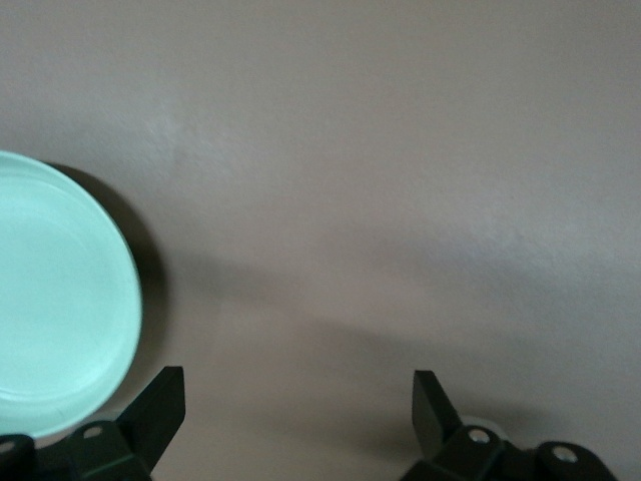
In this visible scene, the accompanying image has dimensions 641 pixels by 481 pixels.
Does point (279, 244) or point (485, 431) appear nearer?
point (485, 431)

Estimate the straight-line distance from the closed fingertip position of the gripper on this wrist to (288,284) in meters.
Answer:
0.12

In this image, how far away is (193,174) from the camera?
271 mm

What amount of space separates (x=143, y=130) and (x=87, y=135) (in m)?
0.04

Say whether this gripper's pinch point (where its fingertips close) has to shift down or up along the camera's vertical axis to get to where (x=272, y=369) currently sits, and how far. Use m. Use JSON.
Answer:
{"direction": "down", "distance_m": 0.029}

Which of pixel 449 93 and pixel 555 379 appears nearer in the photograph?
pixel 449 93

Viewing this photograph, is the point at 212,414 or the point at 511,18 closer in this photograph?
the point at 511,18

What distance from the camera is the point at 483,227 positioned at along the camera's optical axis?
0.27 meters

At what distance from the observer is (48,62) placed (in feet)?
0.87

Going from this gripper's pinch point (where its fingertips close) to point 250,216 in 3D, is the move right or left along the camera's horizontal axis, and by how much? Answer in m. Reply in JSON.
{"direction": "left", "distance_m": 0.041}

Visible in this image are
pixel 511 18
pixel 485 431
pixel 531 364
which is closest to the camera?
pixel 485 431

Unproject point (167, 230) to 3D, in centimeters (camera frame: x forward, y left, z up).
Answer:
(27.5, 11.1, 1.0)

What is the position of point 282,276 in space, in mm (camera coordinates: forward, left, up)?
(277, 29, -22)

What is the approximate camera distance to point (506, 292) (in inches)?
10.82

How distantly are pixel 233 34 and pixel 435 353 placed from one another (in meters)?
0.26

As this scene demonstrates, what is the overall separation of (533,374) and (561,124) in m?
0.18

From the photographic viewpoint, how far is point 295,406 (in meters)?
0.29

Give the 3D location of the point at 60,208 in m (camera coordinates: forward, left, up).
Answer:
(0.270, 0.185, 0.025)

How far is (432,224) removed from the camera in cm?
27.1

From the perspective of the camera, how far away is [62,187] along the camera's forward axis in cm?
26.1

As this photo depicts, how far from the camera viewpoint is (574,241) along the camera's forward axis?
270mm

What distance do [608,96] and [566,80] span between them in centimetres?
3.0

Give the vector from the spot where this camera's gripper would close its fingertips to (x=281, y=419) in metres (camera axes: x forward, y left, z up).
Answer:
(0.125, 0.021, -0.068)

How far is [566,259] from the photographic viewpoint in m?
0.27

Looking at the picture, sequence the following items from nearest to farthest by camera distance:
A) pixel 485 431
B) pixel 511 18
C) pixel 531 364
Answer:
pixel 485 431 < pixel 511 18 < pixel 531 364

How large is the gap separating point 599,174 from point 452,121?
10.8 cm

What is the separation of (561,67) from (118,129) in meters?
0.30
